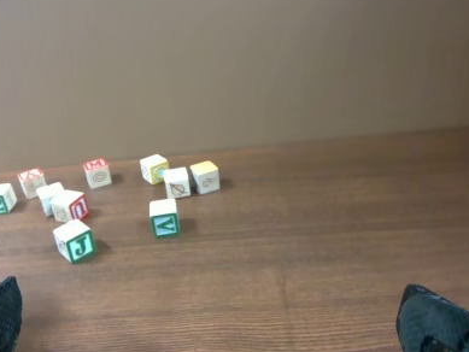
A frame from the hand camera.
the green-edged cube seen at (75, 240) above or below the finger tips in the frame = above
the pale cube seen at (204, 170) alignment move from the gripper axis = 1.0cm to the left, then 15.6cm down
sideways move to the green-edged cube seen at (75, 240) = 14.2cm to the left
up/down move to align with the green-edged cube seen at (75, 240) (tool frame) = 17.5cm down
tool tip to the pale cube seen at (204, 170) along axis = 39.0cm
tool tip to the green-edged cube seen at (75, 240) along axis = 26.2cm
